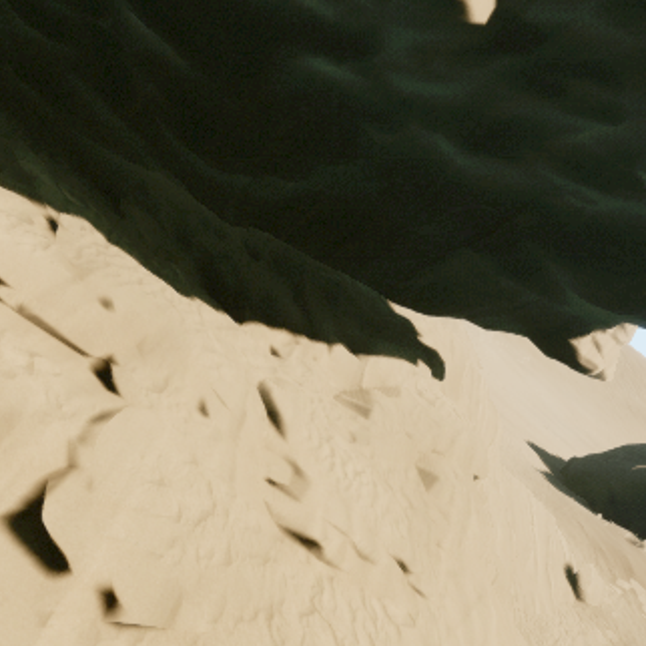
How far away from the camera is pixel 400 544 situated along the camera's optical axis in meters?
9.70

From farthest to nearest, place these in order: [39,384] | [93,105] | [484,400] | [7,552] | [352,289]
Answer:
[484,400], [352,289], [93,105], [39,384], [7,552]

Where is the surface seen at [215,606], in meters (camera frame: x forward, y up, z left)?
(6.51, -2.84, 1.07)

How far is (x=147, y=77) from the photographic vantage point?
9.42 m

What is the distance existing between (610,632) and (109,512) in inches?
1126

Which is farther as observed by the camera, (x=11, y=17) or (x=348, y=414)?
(x=348, y=414)

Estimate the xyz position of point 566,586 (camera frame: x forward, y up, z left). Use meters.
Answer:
(29.29, -12.07, -11.19)

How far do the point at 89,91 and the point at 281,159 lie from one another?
12.5 ft

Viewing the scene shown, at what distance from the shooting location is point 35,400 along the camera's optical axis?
6809mm

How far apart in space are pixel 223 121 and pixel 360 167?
10.2 feet

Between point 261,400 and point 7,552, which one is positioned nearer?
point 7,552

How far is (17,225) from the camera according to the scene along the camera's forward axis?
8.53m

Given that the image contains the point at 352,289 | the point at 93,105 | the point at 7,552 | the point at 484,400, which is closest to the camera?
the point at 7,552

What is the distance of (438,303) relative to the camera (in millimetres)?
17775

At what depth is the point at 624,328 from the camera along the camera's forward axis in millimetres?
17171

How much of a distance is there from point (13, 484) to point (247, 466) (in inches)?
134

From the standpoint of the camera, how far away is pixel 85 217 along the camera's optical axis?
996 centimetres

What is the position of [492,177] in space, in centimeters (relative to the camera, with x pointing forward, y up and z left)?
(1242, 284, -333)

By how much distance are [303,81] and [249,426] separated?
540 centimetres

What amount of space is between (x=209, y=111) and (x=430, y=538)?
784 centimetres

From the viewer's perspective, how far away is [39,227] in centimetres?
910

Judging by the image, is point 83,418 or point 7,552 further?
point 83,418

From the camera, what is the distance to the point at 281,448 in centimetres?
993
